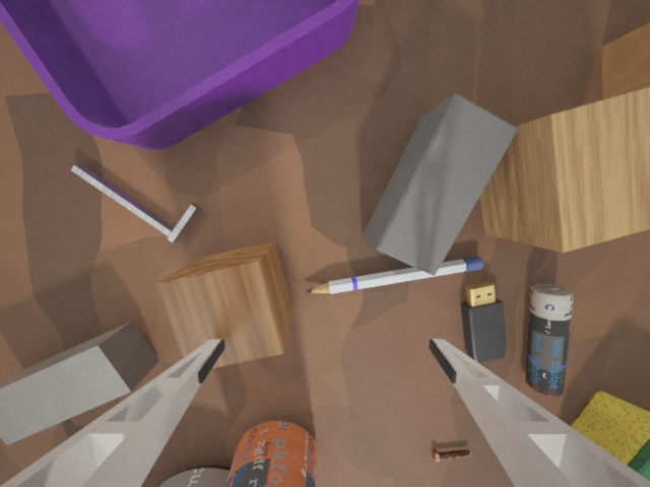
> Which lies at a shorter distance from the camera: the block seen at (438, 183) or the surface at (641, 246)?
block seen at (438, 183)
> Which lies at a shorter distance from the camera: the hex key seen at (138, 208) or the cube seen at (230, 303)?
cube
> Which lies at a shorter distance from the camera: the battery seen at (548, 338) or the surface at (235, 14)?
surface at (235, 14)
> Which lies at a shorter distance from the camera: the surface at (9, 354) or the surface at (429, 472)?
surface at (9, 354)
